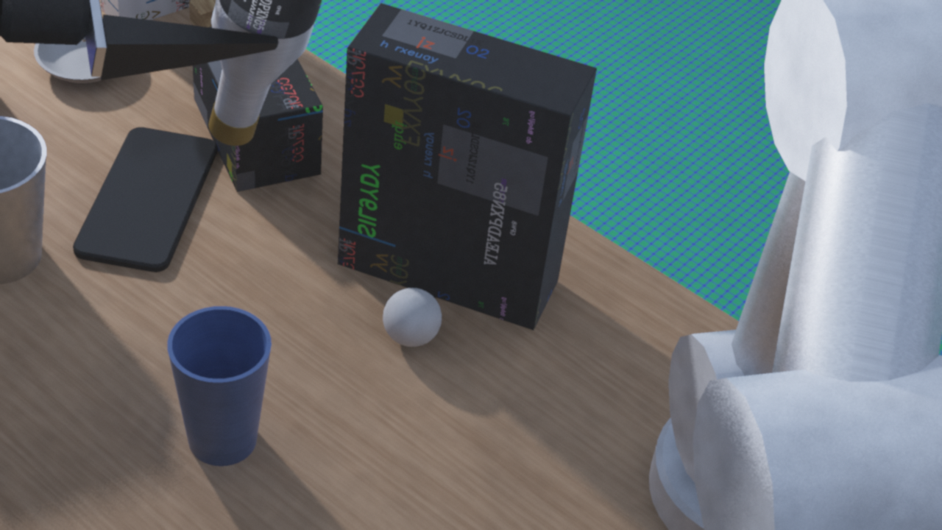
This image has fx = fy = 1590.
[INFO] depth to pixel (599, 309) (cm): 121
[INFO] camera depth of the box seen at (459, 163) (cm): 110
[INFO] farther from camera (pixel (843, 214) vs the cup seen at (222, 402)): cup seen at (222, 402)
